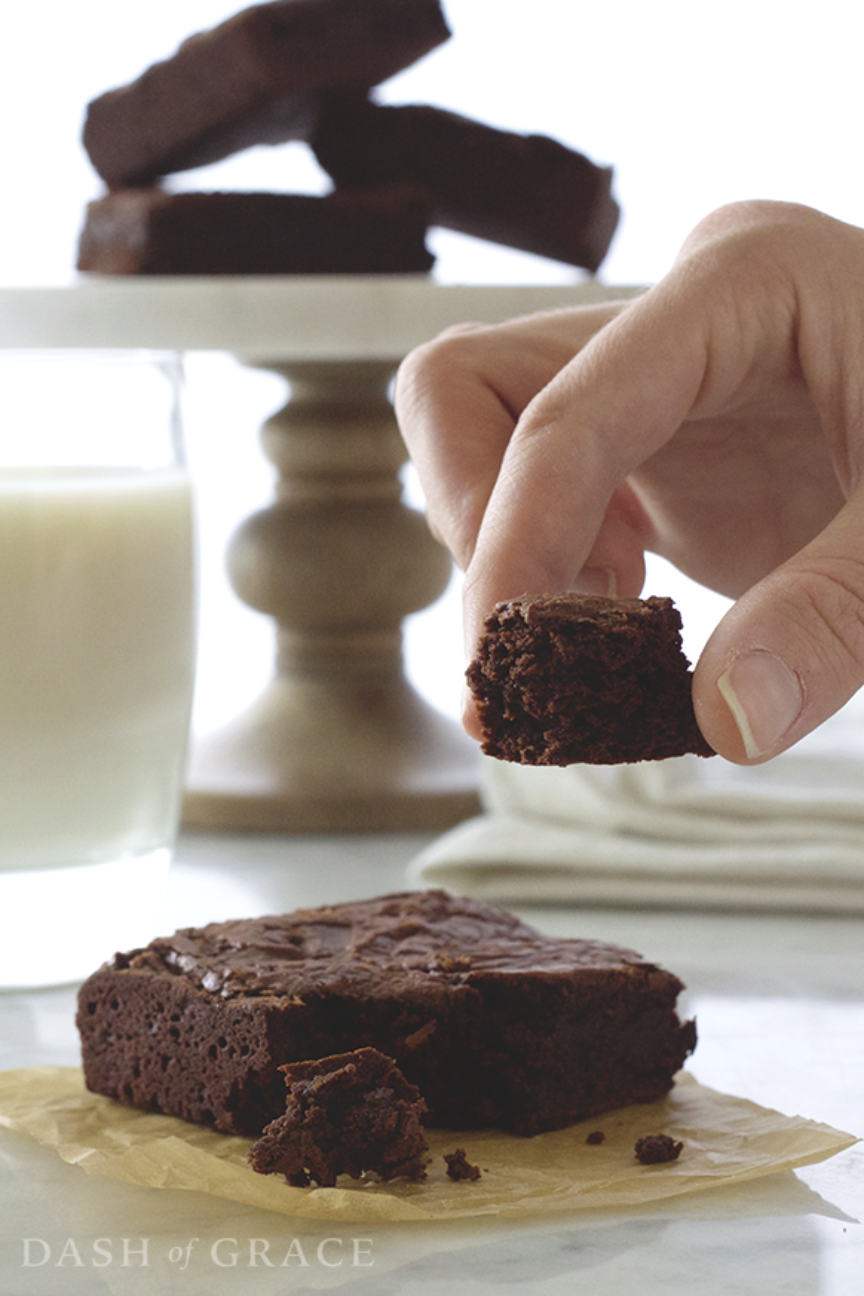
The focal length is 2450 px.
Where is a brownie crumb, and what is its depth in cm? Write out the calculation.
Pixel: (345, 1123)
Endpoints: (254, 1143), (425, 1105)
Span in the image = √((425 - 254)² + (1143 - 1105)²) = 175 px
Physical span ≈ 2.1 cm
Distance from the camera = focal length · physical span / span in the image = 2450 · 2.1 / 175 = 29.4 cm
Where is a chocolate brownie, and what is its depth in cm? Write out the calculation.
Pixel: (394, 1002)
Endpoints: (82, 1011), (692, 1025)
Span in the image = √((692 - 82)² + (1025 - 1011)²) = 610 px
Physical span ≈ 7.9 cm
Distance from the camera = focal length · physical span / span in the image = 2450 · 7.9 / 610 = 31.7 cm
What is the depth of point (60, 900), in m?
0.373
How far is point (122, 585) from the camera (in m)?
0.374
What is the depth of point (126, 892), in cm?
38.3
